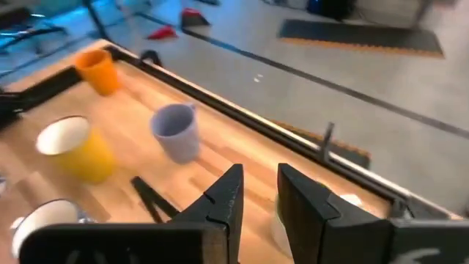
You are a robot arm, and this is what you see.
Suppose the robot spins its wrist half a turn around the camera's viewing axis. Would the orange mug near 95,68 then appear right or left of the blue-grey mug near 173,123?
Right
Answer false or true: the orange mug near 95,68 is to the right of the blue-grey mug near 173,123.
False
If pixel rows were numbered from the bottom of the photo upward, which of the orange mug near 95,68 or the blue-grey mug near 173,123 would sit on a higher-numbered row?
The orange mug
